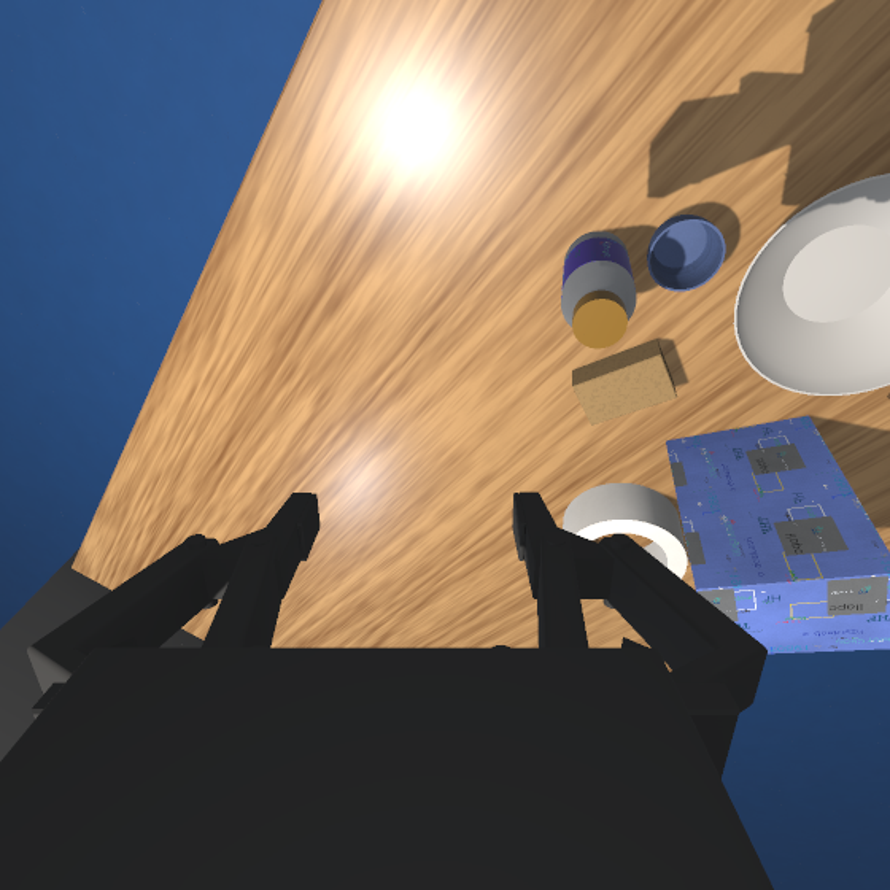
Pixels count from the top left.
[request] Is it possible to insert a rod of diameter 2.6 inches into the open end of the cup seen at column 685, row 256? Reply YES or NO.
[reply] NO
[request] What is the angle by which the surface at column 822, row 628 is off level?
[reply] 0°
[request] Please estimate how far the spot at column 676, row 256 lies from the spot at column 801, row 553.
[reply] 8.2 inches
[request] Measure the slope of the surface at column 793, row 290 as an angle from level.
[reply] 0°
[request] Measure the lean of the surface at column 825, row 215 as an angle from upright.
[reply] 48°
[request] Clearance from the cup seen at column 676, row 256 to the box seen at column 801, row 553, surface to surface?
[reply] 5.5 inches
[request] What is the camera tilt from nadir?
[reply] 39°
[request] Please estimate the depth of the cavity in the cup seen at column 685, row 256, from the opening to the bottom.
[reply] 1.1 inches
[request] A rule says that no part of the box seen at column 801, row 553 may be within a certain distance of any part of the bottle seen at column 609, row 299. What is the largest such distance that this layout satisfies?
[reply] 5.7 inches
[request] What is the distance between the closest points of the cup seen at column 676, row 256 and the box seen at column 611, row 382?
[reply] 1.9 inches
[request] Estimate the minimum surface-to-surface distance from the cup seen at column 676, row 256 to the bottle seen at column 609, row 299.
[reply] 0.4 inches
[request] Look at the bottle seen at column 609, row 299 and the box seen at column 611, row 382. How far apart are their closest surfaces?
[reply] 2.0 inches
